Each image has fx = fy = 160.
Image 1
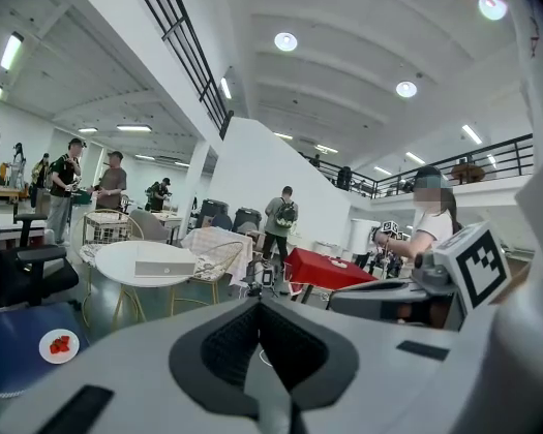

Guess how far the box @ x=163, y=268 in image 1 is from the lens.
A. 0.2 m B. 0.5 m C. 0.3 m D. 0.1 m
B
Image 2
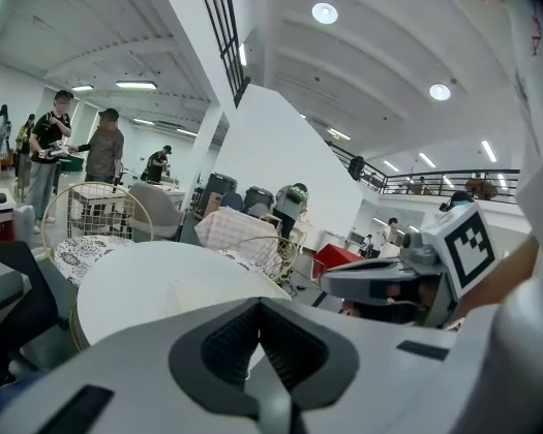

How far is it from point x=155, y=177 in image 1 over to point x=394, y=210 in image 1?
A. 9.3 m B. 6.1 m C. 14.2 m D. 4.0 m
A
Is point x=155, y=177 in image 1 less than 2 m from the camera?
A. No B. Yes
A
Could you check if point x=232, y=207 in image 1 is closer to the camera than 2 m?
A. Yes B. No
B
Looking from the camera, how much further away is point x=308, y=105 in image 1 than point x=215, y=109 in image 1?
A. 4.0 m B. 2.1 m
B
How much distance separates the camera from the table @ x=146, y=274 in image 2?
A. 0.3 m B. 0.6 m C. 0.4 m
A
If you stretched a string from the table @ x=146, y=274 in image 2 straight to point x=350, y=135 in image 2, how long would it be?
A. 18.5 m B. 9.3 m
B
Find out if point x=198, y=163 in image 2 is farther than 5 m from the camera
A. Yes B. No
B
